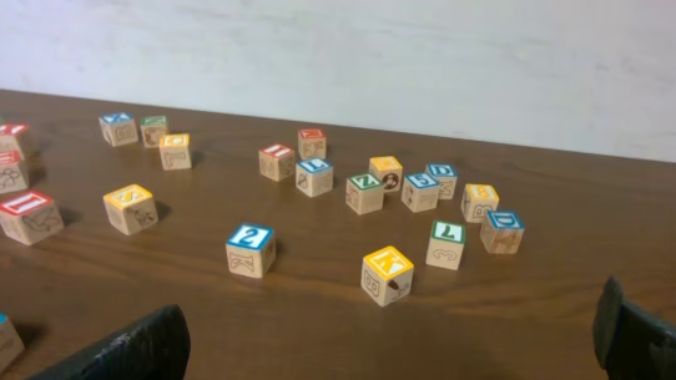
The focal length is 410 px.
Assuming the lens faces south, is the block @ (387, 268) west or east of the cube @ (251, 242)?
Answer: west
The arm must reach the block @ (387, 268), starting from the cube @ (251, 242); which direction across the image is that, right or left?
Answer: right
